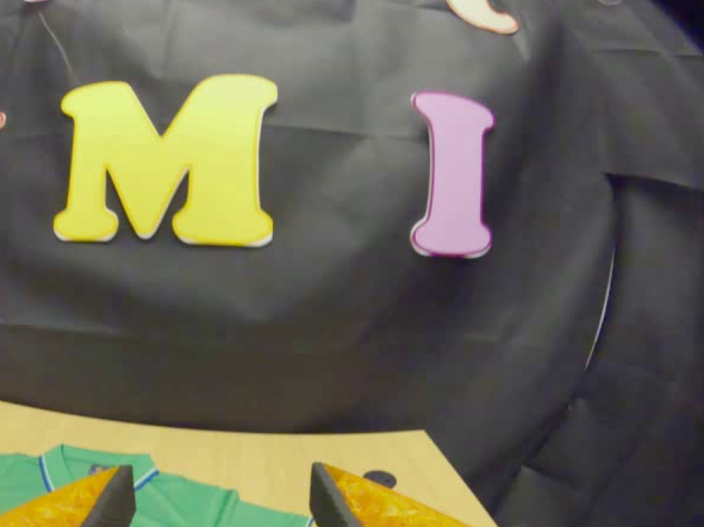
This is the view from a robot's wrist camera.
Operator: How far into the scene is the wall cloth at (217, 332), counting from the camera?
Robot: The range from the camera to the wall cloth at (217, 332) is 0.542 meters.
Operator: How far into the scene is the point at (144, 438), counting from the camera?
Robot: The range from the camera to the point at (144, 438) is 0.481 meters.
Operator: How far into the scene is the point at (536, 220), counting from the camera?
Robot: The range from the camera to the point at (536, 220) is 0.639 meters.
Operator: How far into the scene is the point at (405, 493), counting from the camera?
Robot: The range from the camera to the point at (405, 493) is 0.465 meters.
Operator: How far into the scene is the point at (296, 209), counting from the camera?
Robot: The range from the camera to the point at (296, 209) is 0.555 meters.
